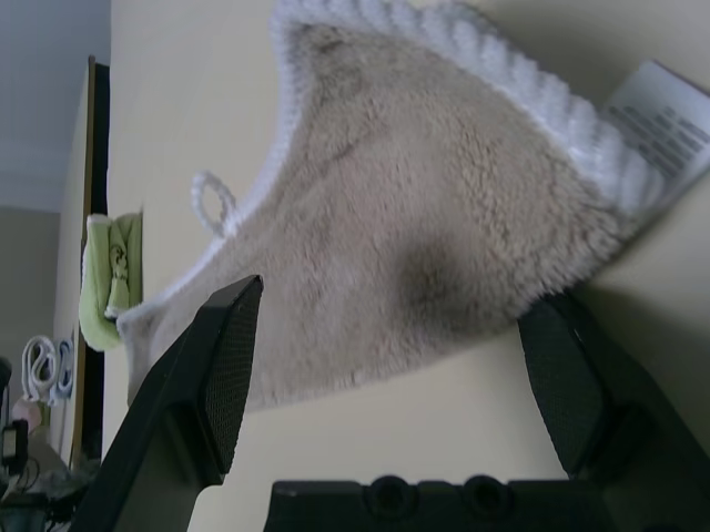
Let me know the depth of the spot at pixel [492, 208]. It's 130 mm away.
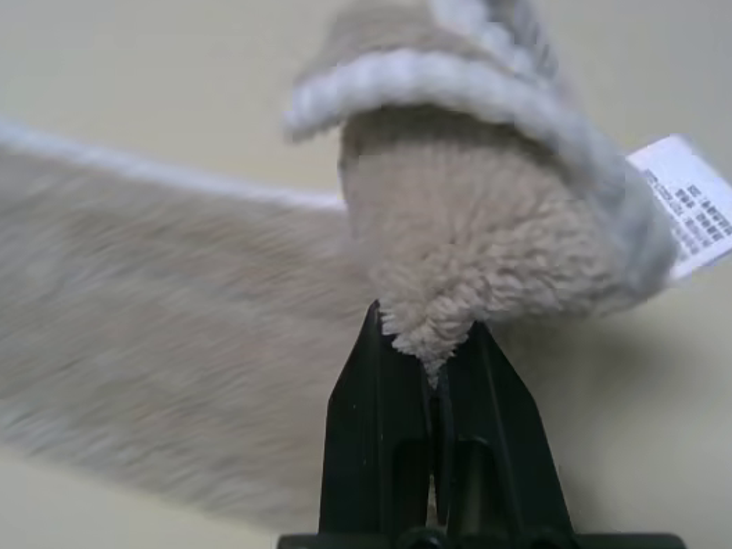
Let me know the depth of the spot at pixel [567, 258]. It's 102 mm away.
